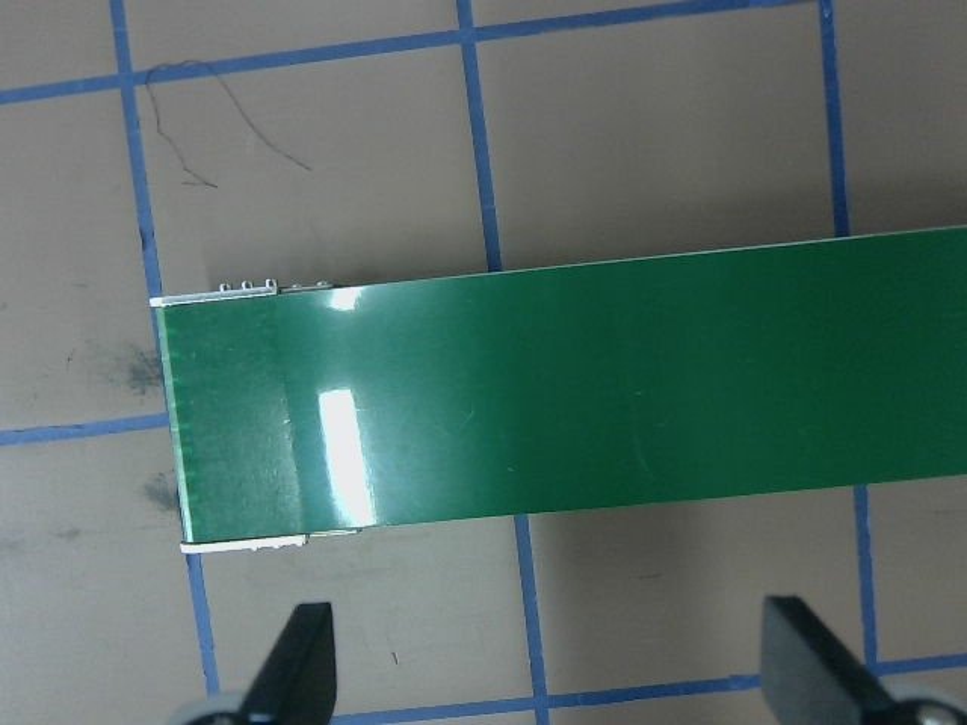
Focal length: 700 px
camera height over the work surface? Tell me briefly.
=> It's 0.496 metres up.
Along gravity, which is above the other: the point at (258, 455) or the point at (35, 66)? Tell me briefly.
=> The point at (258, 455) is higher.
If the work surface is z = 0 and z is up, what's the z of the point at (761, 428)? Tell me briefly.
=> Its height is 0.064 metres.
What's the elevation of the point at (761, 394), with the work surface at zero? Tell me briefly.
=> Its height is 0.064 metres.
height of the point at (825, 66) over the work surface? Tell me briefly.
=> Its height is 0.000 metres.
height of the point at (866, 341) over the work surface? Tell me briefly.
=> It's 0.065 metres up.
